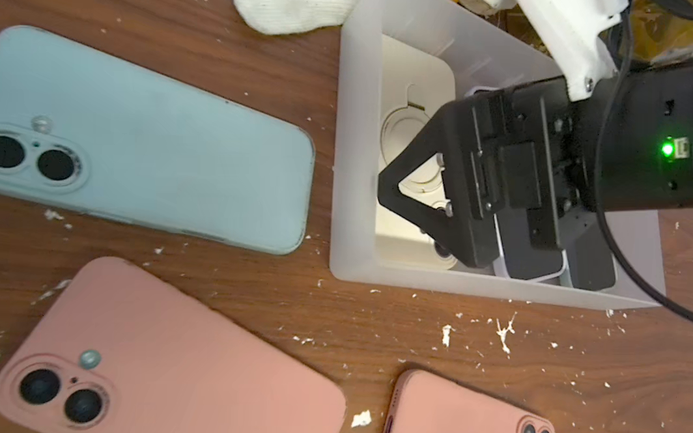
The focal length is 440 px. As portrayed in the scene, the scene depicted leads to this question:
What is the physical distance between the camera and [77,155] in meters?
0.226

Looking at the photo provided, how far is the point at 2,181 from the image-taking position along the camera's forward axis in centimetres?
21.3

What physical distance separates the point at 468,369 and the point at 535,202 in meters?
0.175

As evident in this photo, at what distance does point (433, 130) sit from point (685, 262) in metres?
0.478

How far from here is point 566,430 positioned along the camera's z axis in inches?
13.30

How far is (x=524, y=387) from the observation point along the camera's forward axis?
1.076ft

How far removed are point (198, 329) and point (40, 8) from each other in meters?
0.166

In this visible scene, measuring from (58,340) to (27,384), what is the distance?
1.9cm

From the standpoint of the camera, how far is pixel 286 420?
0.244 meters

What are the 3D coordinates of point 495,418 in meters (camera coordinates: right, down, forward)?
(0.110, 0.137, 0.300)

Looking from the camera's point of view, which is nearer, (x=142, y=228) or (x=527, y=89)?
(x=527, y=89)

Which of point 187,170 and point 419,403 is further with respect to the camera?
point 419,403

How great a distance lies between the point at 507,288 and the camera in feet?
0.975

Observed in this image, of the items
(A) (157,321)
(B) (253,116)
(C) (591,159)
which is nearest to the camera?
(C) (591,159)

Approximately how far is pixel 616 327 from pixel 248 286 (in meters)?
0.352

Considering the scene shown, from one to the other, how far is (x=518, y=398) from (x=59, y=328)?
0.297 meters

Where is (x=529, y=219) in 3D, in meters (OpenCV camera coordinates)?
(0.081, 0.001, 0.181)

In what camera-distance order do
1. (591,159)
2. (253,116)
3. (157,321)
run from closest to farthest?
(591,159)
(157,321)
(253,116)

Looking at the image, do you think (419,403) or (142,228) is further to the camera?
(419,403)

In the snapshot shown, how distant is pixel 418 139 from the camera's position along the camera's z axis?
197 millimetres

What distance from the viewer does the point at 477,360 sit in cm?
31.4

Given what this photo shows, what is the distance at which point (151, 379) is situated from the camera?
223 mm

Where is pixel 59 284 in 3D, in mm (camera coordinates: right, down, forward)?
(-129, 30, 221)
